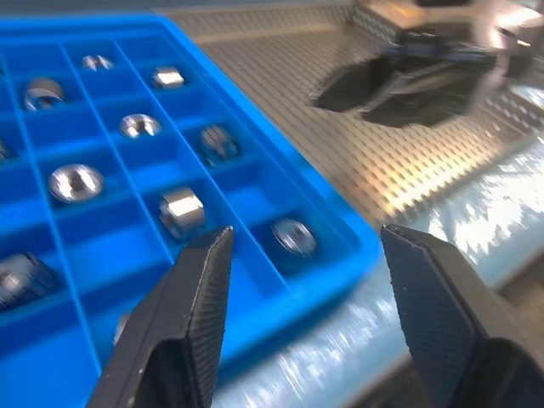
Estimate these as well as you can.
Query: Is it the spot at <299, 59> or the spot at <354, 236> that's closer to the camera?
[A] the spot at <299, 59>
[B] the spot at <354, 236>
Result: [B] the spot at <354, 236>
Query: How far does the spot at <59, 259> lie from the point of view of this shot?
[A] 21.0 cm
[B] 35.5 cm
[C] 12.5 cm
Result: [A] 21.0 cm
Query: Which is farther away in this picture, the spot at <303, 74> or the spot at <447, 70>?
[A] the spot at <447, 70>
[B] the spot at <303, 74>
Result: [B] the spot at <303, 74>
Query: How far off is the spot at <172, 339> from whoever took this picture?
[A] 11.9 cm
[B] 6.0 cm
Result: [B] 6.0 cm
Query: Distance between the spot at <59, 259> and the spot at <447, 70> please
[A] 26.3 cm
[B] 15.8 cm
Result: [A] 26.3 cm
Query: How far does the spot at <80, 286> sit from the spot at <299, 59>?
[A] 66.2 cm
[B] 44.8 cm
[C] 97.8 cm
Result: [B] 44.8 cm
